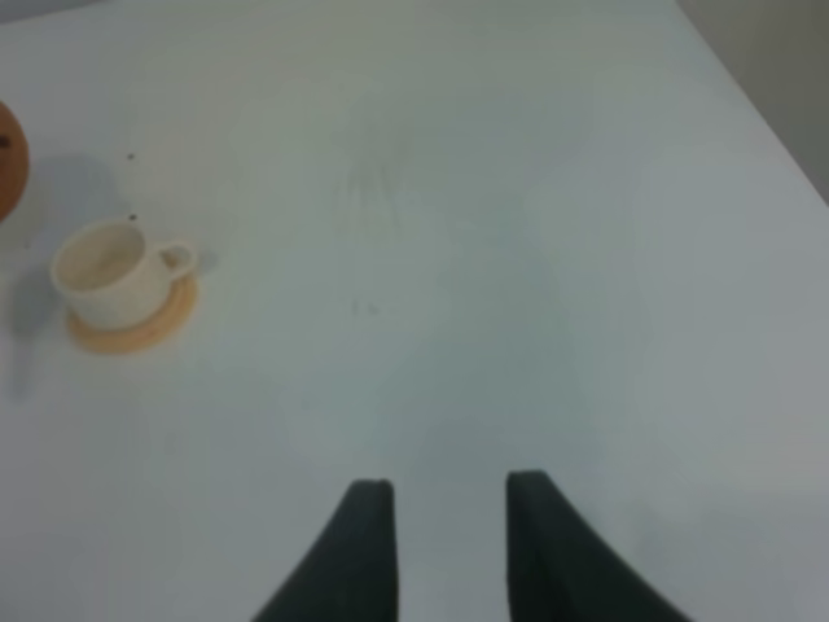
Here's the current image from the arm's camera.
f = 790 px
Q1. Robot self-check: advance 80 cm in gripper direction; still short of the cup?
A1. no

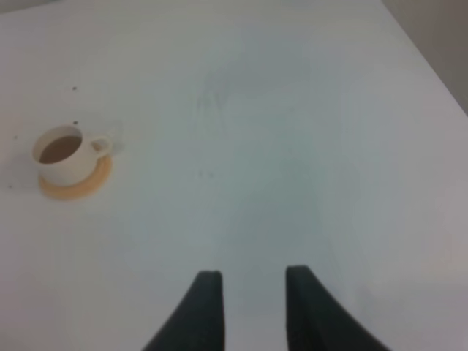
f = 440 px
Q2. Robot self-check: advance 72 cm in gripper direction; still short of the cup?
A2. no

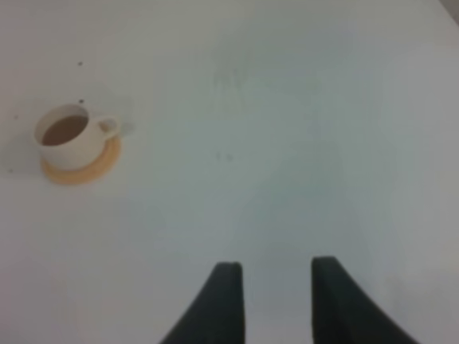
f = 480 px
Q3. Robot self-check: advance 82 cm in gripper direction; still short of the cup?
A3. no

